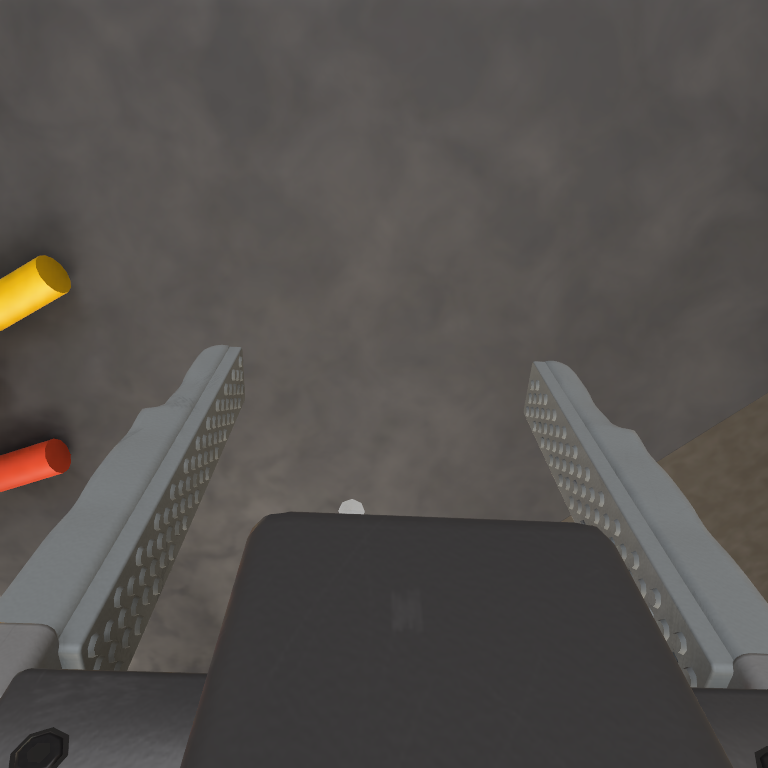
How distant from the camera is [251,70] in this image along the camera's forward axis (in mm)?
275

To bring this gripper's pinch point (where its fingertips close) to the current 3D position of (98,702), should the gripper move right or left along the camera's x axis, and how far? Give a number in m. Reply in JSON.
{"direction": "left", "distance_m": 0.028}

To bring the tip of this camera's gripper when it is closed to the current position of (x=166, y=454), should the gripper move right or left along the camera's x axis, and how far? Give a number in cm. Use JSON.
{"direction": "left", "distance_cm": 4.3}

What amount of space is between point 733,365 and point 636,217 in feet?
0.377

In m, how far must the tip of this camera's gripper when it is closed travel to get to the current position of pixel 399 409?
0.193

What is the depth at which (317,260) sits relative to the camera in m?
0.317

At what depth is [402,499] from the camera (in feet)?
1.292

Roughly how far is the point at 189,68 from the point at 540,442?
0.242 metres

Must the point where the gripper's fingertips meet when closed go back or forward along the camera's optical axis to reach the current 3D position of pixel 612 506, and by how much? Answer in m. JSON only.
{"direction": "back", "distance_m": 0.059}

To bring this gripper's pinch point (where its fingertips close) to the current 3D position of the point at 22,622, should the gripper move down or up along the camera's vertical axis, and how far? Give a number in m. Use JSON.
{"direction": "down", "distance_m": 0.032}

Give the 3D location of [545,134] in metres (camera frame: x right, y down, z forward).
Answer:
(0.079, -0.123, 0.289)

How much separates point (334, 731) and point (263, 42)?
0.983ft

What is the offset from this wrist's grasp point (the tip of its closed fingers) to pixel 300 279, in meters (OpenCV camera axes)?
(-0.047, -0.056, 0.153)

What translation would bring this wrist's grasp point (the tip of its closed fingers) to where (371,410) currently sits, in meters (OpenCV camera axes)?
(-0.009, 0.017, 0.193)

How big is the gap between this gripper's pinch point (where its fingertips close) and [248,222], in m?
0.177

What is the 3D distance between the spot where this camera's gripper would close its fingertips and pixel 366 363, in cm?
17.8

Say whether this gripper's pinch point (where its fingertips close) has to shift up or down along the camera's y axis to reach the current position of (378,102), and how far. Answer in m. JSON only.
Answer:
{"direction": "up", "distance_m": 0.134}

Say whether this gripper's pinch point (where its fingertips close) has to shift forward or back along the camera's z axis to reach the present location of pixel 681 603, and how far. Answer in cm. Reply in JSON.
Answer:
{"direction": "back", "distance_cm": 8.2}

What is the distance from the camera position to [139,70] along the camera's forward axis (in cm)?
27.4

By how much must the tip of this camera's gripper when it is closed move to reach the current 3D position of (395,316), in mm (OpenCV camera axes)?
(6, -37, 164)
